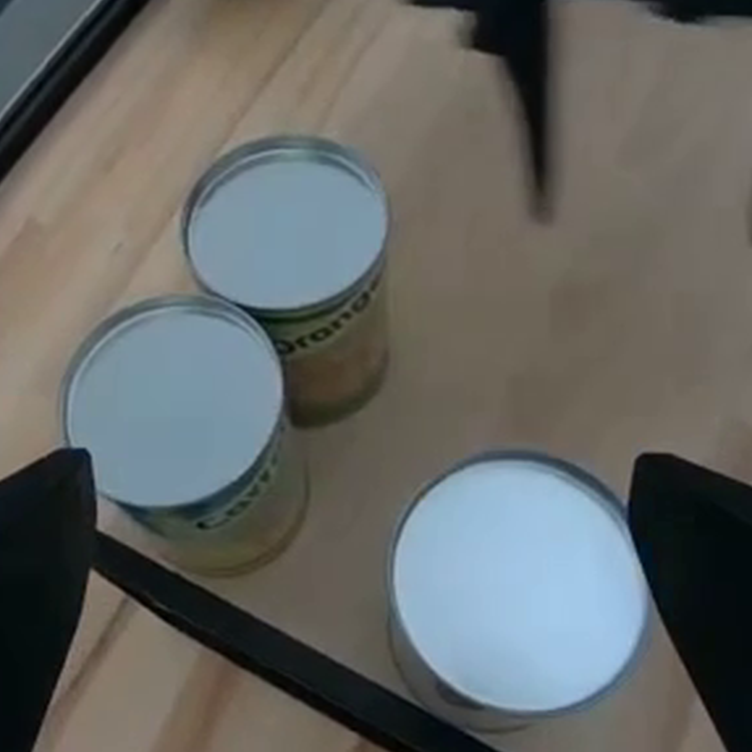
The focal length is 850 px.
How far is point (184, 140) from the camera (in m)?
0.603
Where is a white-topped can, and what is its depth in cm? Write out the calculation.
Position in the image: (520, 601)
Endpoints: (469, 461), (549, 716)
Size in the image = √((549 − 469)² + (716 − 461)²) = 267 px
Physical size ≈ 6.6 cm
Distance = focal length × physical size ÷ size in the image = 850 × 6.6 ÷ 267 = 21.0 cm
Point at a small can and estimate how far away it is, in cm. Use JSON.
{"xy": [286, 208], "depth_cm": 27.9}
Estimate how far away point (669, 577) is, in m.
0.099
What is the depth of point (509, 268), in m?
0.366
